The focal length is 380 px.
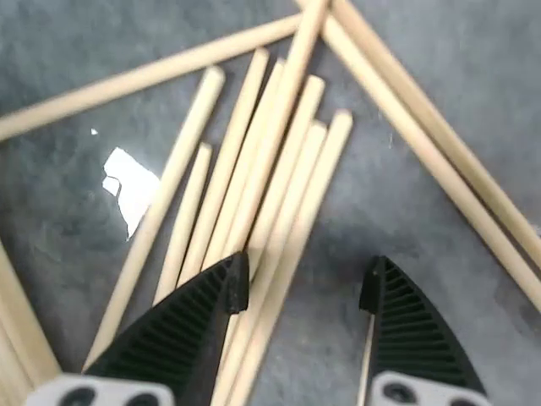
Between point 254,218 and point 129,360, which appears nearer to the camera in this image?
point 129,360

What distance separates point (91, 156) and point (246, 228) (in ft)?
0.179

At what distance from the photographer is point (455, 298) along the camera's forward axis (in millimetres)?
127

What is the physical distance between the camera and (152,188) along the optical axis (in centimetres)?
12.4

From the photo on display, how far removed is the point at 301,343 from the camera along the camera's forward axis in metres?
0.131

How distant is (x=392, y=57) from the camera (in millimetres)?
114

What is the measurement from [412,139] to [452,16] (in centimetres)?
3.7

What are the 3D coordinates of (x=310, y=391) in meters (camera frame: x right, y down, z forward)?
(0.011, 0.066, 0.134)

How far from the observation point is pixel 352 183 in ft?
0.402

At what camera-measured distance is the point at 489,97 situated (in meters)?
0.116

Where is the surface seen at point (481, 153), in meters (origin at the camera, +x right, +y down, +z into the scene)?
(0.063, -0.015, 0.119)

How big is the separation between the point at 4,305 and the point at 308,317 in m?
0.101

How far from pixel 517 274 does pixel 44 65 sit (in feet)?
0.531

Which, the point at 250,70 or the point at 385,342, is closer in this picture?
the point at 385,342

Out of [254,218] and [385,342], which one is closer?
[385,342]

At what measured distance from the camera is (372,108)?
117 millimetres

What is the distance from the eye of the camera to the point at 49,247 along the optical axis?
0.128 metres

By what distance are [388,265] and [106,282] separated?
0.309 feet

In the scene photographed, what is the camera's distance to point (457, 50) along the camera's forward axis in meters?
0.114

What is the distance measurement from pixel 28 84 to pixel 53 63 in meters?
0.010

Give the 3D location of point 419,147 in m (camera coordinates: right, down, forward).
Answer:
(0.043, -0.017, 0.117)
